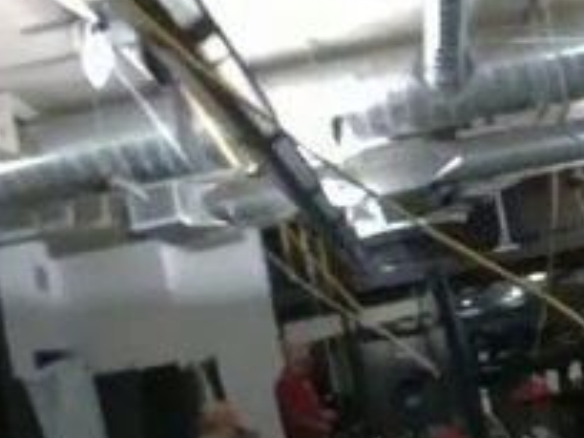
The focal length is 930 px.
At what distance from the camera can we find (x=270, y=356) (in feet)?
17.300

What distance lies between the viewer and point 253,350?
5.296 meters

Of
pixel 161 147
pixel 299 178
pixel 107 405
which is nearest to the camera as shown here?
pixel 299 178

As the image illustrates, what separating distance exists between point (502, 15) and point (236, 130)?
1787mm

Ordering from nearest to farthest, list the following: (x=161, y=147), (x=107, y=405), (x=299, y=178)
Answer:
(x=299, y=178), (x=161, y=147), (x=107, y=405)

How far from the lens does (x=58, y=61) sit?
418.1cm

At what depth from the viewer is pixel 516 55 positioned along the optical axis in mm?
4412

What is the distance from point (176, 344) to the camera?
5.324 m

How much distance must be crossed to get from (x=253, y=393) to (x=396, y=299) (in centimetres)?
102.5

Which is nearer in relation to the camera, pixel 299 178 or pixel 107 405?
pixel 299 178

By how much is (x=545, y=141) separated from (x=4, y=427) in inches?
178.02

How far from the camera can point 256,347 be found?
5300 millimetres

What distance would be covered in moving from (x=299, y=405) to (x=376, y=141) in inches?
55.20

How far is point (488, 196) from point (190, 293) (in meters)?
1.785

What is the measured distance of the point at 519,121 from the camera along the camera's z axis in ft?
16.471

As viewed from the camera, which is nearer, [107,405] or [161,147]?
[161,147]

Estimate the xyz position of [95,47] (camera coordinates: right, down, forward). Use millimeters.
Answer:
(-765, -673, 4005)

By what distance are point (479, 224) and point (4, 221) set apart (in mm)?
2565

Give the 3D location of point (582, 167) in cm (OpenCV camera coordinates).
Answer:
(167.2, -30.1, 526.2)

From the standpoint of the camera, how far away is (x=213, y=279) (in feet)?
17.764

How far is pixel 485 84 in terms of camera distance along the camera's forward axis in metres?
4.487

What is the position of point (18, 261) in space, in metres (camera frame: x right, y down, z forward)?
(-1.482, 0.255, 5.414)

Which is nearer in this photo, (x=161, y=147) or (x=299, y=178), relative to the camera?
(x=299, y=178)
